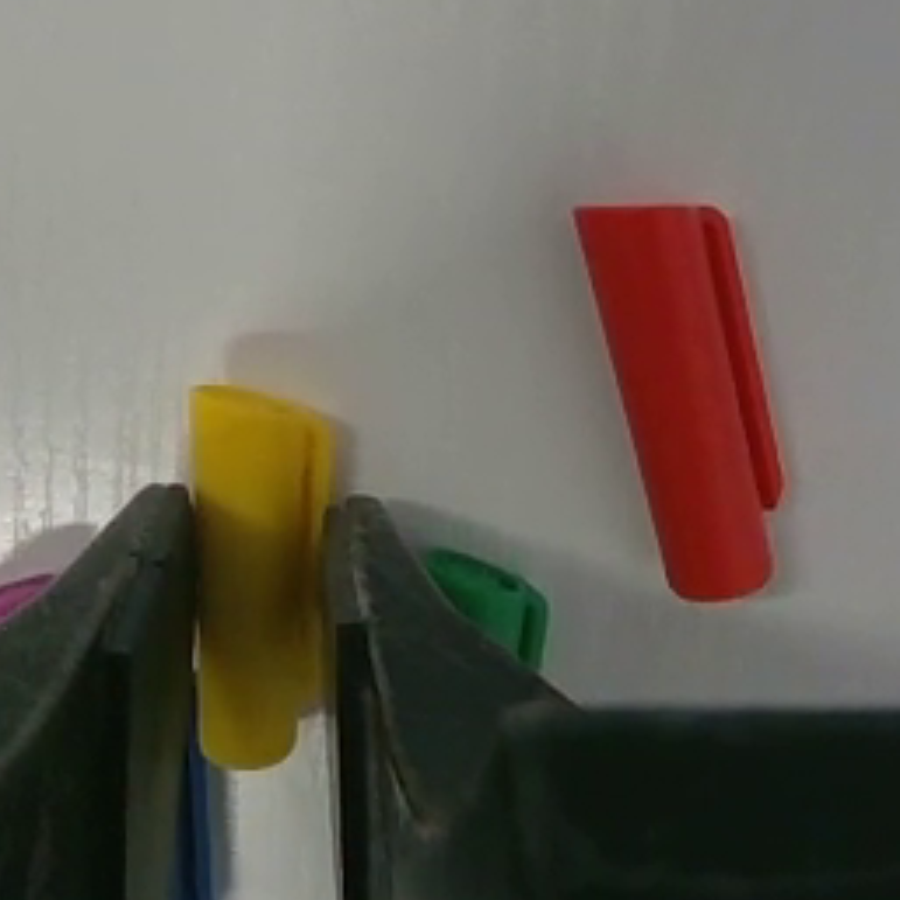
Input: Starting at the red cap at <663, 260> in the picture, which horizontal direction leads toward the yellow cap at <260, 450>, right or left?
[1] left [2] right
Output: 1
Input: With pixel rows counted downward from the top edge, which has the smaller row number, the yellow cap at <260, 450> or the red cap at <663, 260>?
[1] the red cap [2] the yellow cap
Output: 1
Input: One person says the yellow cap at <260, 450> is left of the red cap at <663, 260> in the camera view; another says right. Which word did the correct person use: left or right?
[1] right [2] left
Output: 2
